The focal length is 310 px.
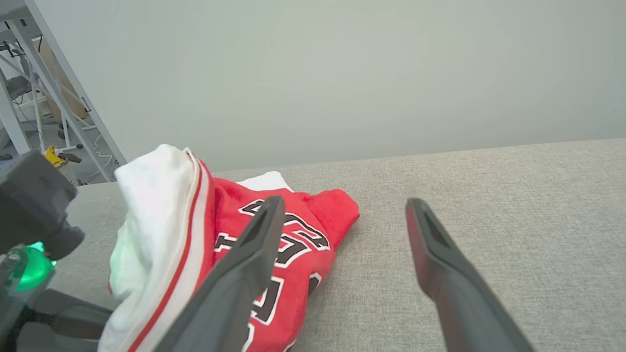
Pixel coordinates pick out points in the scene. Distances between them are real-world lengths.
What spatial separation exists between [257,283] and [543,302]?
0.19 meters

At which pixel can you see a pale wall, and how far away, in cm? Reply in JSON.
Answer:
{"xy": [371, 49], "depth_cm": 50.9}

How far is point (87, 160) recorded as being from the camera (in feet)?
5.65

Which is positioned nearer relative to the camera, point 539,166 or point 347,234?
point 347,234

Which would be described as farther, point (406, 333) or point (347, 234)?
point (347, 234)

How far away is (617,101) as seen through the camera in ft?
1.47

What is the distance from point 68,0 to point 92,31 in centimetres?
6.6

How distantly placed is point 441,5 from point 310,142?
335 mm

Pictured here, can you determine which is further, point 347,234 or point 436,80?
point 436,80

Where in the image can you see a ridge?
(148, 234)

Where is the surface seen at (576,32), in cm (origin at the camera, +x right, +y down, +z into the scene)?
(39.1, -21.5, 41.7)

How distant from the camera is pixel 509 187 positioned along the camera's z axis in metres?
0.28

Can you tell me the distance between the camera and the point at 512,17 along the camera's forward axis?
16.92 inches

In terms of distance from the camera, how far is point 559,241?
0.686ft

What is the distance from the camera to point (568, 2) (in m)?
0.40

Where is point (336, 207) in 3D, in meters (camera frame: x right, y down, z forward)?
(0.020, 0.027, 0.256)

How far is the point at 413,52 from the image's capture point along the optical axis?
49.4 cm

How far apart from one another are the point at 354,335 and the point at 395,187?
0.17 m

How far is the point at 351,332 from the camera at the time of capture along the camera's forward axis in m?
0.19
